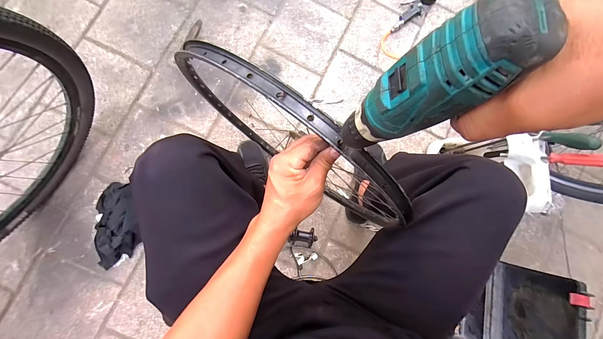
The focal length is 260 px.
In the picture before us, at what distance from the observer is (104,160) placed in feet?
2.582

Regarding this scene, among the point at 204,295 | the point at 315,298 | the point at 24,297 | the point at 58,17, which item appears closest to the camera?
the point at 204,295

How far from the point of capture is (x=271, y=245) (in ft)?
1.065

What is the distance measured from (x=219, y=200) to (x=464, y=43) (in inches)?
13.02

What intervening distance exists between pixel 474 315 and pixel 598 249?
579mm

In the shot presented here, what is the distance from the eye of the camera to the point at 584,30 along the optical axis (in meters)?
0.129

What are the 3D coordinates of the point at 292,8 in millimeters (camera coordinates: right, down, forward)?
(-31, -572, 917)

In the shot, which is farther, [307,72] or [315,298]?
[307,72]

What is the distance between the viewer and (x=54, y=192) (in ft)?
2.411

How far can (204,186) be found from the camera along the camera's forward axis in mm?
353

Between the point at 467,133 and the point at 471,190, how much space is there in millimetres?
272

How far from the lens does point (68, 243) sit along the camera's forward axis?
29.60 inches

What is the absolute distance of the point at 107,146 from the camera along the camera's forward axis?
2.630 ft

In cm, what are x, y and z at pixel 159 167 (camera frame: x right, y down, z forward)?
(-18.3, -0.2, 33.5)

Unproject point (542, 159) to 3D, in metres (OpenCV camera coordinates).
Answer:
(0.549, -0.022, 0.590)

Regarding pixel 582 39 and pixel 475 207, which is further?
pixel 475 207

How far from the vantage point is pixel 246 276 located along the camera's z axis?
0.309m

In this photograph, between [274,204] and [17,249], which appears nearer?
[274,204]

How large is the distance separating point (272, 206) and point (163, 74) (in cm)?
74.8

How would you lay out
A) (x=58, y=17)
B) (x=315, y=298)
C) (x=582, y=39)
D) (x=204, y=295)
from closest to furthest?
(x=582, y=39), (x=204, y=295), (x=315, y=298), (x=58, y=17)

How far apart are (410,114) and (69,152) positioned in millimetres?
912

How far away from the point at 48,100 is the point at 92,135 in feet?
0.652

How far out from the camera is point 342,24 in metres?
0.937
